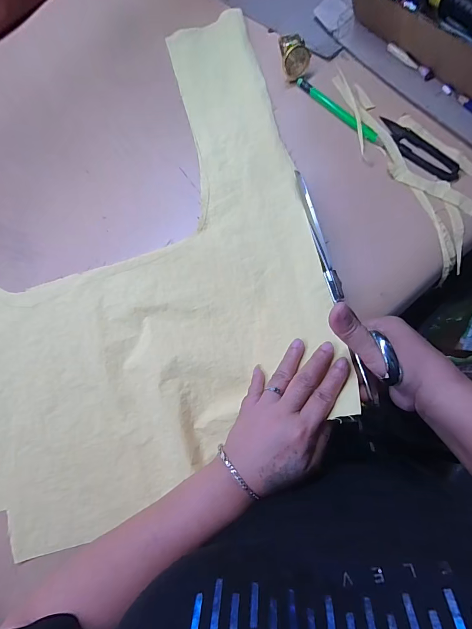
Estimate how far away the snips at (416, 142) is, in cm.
33.6
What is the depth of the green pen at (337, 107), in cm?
35.1
